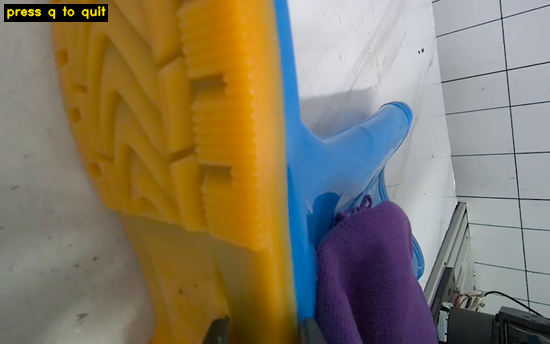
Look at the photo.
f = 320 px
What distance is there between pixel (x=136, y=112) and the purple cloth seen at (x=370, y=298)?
Roughly 4.5 inches.
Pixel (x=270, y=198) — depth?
Roughly 2.8 inches.
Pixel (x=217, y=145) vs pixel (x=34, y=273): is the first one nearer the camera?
Yes.
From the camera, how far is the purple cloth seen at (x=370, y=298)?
Roughly 5.4 inches.
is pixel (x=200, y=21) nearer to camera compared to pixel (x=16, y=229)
Yes.
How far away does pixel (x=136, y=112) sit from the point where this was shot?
Roughly 3.1 inches.
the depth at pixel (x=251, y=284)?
Roughly 3.1 inches.
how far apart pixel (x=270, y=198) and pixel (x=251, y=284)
Roughly 0.9 inches.
